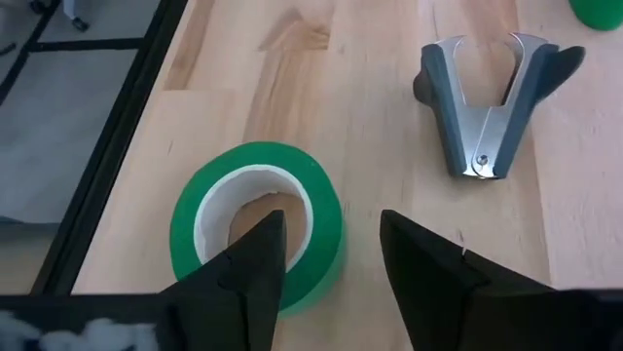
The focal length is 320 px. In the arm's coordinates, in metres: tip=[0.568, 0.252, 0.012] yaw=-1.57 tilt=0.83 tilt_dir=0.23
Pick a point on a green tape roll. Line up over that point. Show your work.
Green tape roll: pixel (325, 226)
Where the gripper would land: (340, 229)
Gap right in the picture ≈ -0.003 m
Gap up in the picture ≈ -0.003 m
Picture right, in the arm's axes = (cos(yaw), sin(yaw)) = (cos(-1.57), sin(-1.57)) = (0.001, -1.000)
Picture up, in the arm's axes = (-sin(yaw), cos(yaw)) = (1.000, 0.001)
Move = gap right · picture right + gap up · picture up = -0.003 · (0.001, -1.000) + (-0.003) · (1.000, 0.001) = (-0.003, 0.003) m
Goal = tip + move = (0.568, 0.252) + (-0.003, 0.003) = (0.565, 0.255) m
Length of the move = √((-0.003)² + 0.003²) = 0.004 m
Already lined up (within 0.02 m)? 0.004 < 0.02, so yes
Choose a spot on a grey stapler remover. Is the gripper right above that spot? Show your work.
Grey stapler remover: pixel (484, 112)
Where the gripper would land: (340, 229)
Gap right in the picture ≈ 0.054 m
Gap up in the picture ≈ 0.039 m
Picture right, in the arm's axes = (cos(yaw), sin(yaw)) = (cos(-1.57), sin(-1.57)) = (0.001, -1.000)
Picture up, in the arm's axes = (-sin(yaw), cos(yaw)) = (1.000, 0.001)
Move = gap right · picture right + gap up · picture up = 0.054 · (0.001, -1.000) + 0.039 · (1.000, 0.001) = (0.039, -0.054) m
Goal = tip + move = (0.568, 0.252) + (0.039, -0.054) = (0.607, 0.198) m
Length of the move = √(0.039² + (-0.054)²) = 0.067 m
Lined up (within 0.02 m)? 0.067 ≥ 0.02, so no
